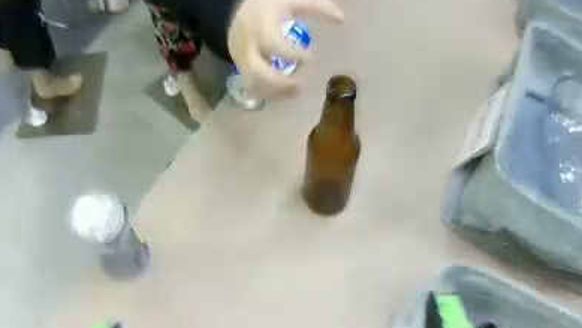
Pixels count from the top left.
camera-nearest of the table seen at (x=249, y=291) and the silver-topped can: silver-topped can
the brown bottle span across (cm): 5.0
